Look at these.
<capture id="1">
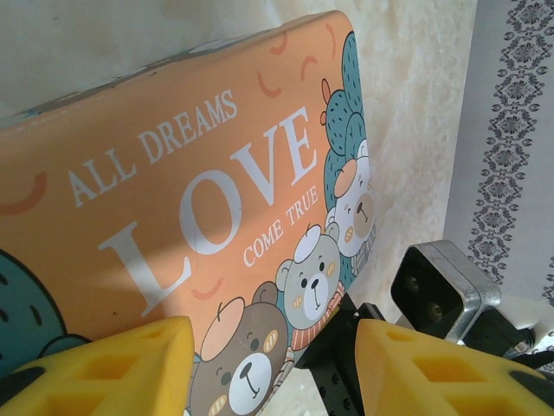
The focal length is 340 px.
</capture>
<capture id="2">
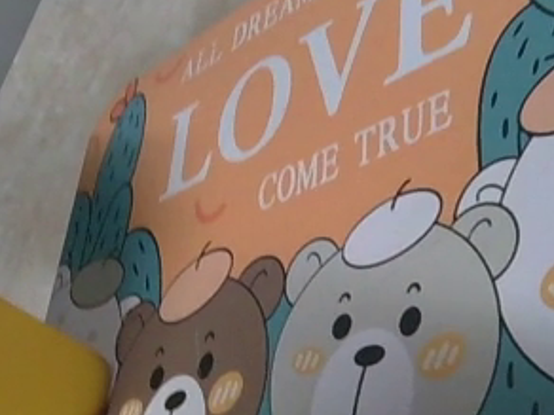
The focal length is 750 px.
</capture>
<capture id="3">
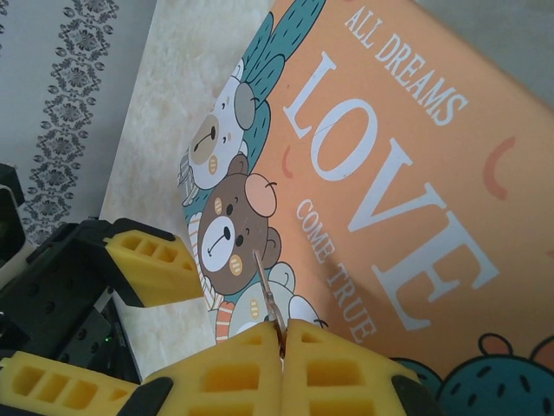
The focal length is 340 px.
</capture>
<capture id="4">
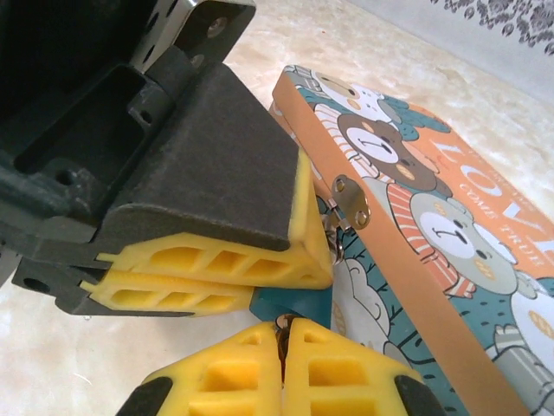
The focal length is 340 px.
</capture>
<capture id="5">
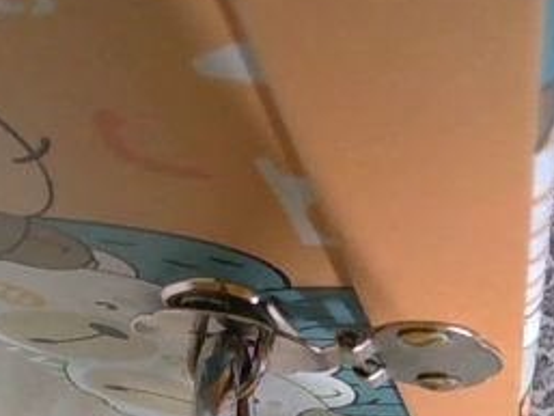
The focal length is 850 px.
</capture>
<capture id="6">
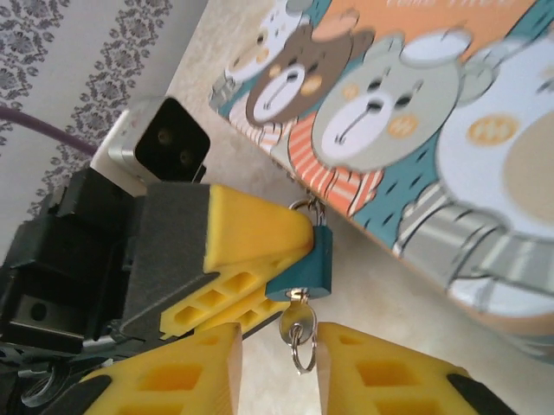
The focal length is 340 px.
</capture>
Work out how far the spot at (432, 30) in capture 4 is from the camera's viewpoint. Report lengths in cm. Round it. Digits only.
53
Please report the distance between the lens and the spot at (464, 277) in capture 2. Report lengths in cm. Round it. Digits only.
10
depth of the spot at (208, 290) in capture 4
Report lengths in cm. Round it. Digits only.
9
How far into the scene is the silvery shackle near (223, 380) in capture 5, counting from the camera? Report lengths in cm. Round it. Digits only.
8
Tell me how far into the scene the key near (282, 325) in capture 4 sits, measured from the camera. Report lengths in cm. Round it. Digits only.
9
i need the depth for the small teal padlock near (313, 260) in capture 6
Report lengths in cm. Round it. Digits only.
12
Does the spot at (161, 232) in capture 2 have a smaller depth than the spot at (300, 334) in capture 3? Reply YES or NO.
NO
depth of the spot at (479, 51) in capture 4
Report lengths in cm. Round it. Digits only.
49
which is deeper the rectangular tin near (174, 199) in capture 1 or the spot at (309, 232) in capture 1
spot at (309, 232) in capture 1
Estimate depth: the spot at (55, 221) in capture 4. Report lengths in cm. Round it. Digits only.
5
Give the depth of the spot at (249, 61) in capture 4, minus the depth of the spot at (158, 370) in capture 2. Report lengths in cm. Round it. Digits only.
24
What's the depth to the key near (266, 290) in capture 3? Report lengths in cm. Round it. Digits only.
11
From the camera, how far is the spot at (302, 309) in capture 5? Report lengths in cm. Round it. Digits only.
9
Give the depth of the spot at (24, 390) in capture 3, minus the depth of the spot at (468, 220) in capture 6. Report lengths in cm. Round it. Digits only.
7
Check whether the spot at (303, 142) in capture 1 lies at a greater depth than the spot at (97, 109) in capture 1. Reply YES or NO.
YES
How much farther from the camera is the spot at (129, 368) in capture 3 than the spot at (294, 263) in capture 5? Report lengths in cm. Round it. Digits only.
31
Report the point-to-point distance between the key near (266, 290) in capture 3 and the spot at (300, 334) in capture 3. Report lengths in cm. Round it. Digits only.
3
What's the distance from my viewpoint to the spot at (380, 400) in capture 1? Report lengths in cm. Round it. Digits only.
7
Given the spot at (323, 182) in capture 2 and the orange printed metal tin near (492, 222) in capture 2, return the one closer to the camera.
orange printed metal tin near (492, 222) in capture 2
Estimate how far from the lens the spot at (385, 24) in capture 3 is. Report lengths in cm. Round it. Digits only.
9
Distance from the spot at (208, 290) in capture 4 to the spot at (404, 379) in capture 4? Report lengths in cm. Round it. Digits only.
5
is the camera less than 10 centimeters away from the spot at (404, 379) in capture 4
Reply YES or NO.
YES
